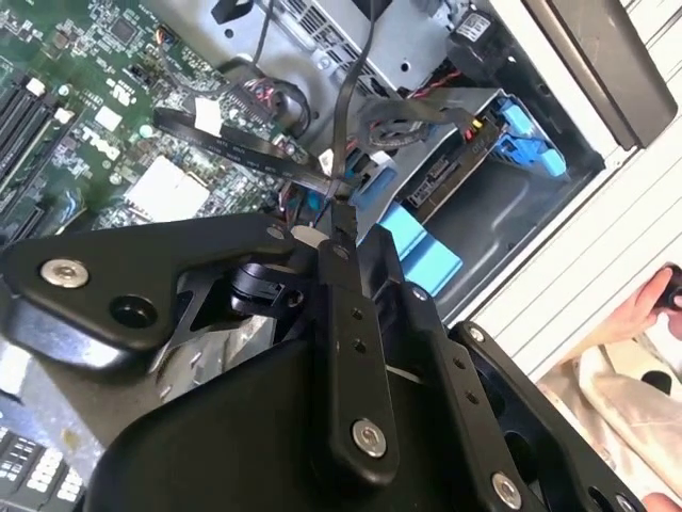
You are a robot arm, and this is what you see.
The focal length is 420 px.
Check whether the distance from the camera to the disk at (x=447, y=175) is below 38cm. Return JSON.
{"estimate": true}
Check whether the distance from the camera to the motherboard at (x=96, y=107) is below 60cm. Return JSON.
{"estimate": true}
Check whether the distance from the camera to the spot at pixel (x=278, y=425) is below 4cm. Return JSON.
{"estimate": false}
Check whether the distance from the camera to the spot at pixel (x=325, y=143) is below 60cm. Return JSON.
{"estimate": true}
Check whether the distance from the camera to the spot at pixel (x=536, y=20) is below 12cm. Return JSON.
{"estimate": false}
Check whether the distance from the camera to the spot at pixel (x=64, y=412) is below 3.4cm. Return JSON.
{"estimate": false}
